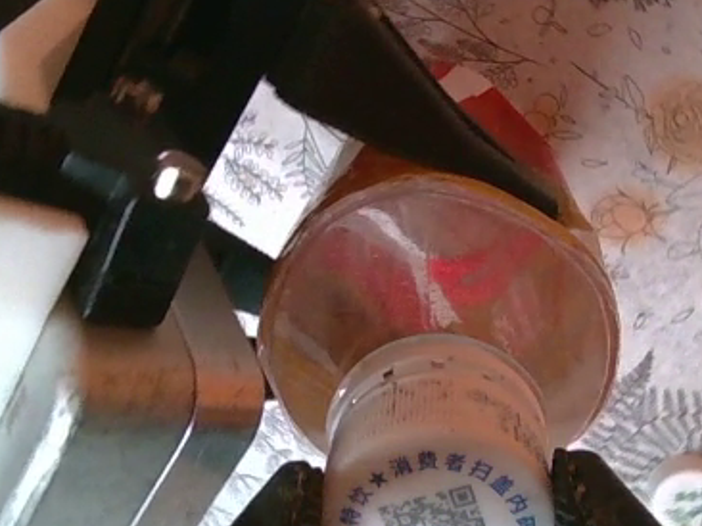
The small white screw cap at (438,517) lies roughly 0.7 cm from the fingertips.
